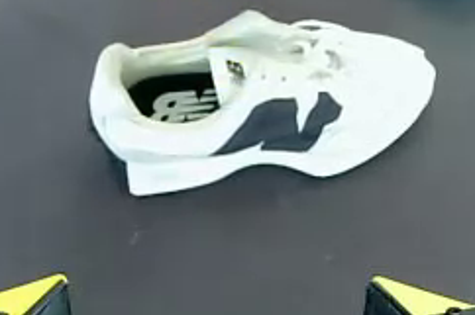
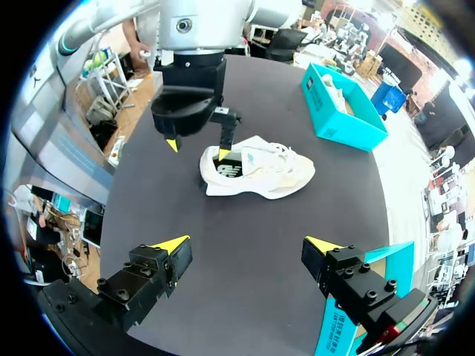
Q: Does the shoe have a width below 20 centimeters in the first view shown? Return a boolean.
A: True
